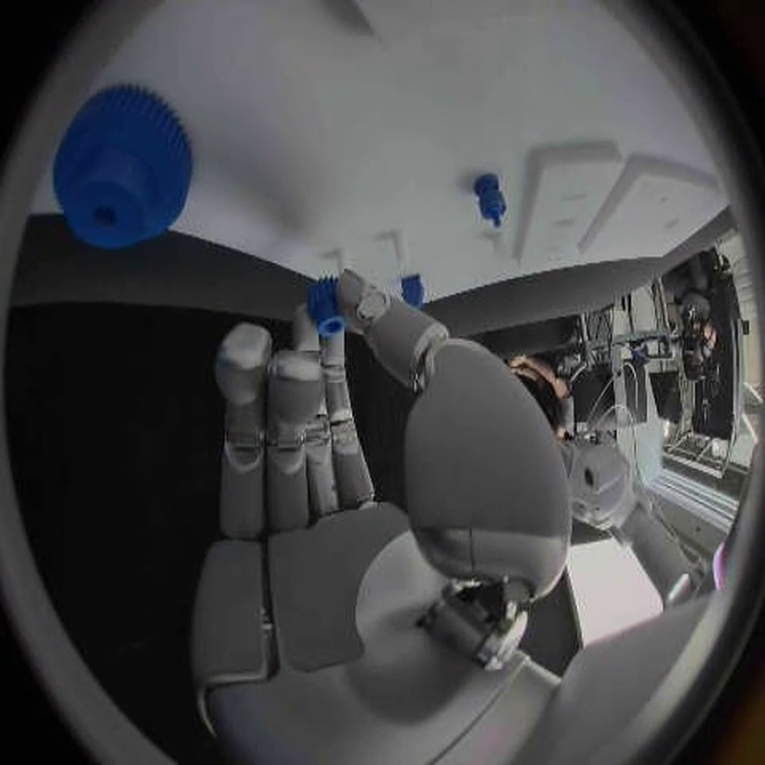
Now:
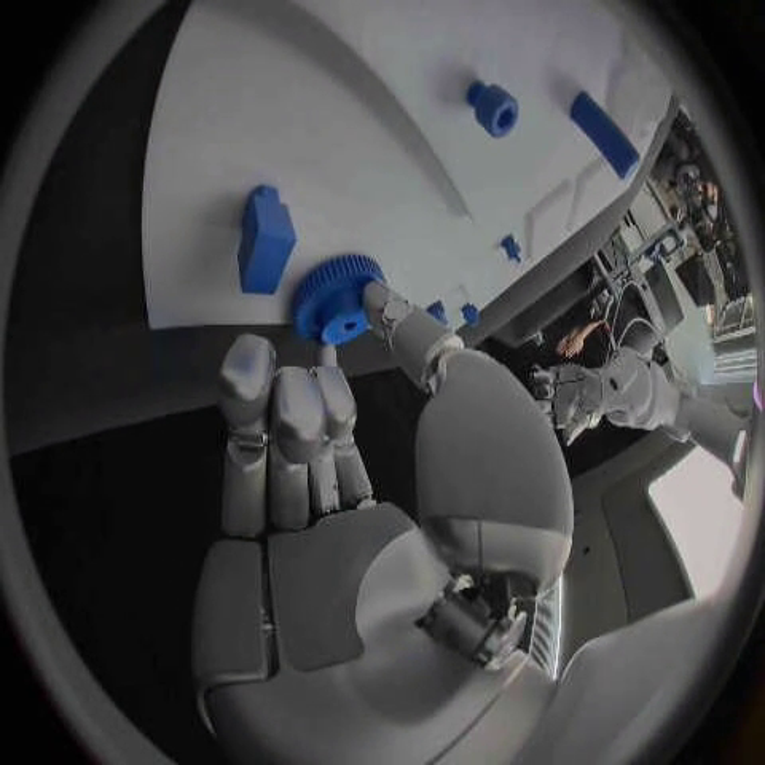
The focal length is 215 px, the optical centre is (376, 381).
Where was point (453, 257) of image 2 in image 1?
[363, 153]
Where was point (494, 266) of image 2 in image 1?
[460, 233]
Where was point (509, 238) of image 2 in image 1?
[490, 180]
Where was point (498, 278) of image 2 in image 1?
[464, 259]
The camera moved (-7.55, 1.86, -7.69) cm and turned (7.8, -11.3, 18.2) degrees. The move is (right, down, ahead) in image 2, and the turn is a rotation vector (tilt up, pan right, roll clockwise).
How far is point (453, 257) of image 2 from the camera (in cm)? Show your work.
Match in image 1: (363, 153)
Lens distortion: too large to triangulate
Depth ≈ 15.9 cm
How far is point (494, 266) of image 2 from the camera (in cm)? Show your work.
Match in image 1: (460, 233)
Lens distortion: too large to triangulate
Depth ≈ 20.9 cm
